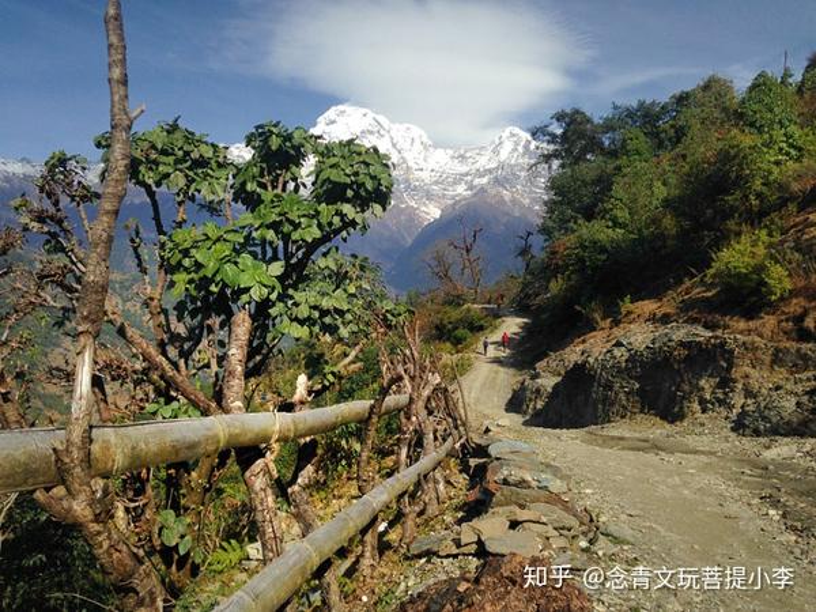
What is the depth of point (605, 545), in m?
6.184
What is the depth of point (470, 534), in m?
6.156
